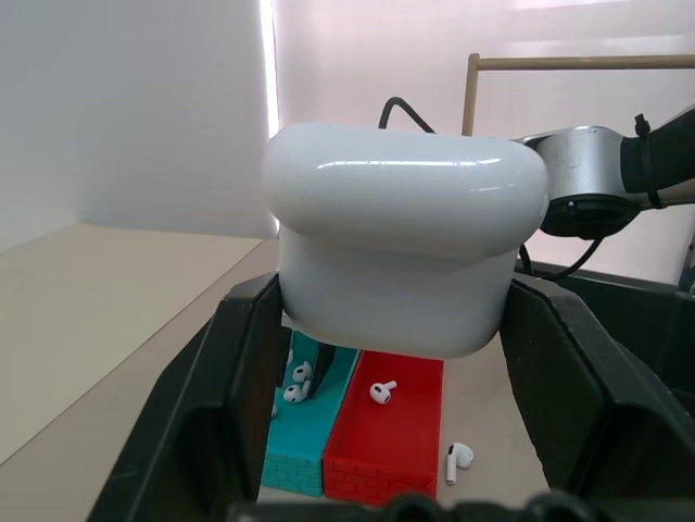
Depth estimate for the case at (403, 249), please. 79 mm.
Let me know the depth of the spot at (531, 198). 72 mm.
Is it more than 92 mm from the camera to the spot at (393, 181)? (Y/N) N.
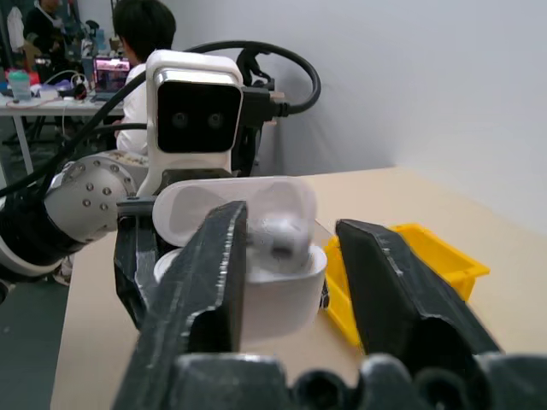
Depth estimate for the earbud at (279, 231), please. 105 mm.
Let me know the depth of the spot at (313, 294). 111 mm.
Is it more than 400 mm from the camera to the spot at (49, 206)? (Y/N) N.
